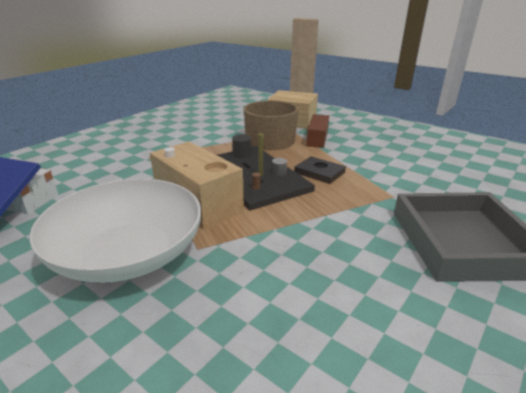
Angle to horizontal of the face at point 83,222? approximately 37 degrees
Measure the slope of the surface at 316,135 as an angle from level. approximately 89 degrees
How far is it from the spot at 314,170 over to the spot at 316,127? approximately 5 inches
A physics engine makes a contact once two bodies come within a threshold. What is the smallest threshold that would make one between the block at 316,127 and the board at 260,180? approximately 4 inches
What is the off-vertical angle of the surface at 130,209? approximately 54 degrees
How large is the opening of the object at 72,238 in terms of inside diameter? approximately 7 inches
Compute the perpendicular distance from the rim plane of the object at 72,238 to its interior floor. approximately 2 inches
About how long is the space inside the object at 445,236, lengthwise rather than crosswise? approximately 5 inches
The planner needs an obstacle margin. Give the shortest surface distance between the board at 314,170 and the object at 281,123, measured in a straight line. approximately 3 inches
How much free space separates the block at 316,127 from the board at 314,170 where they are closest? approximately 3 inches
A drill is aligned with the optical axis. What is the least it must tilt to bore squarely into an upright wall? approximately 30 degrees
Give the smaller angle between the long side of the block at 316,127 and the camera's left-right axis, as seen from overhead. approximately 77 degrees
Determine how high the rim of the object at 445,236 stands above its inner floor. approximately 1 inch
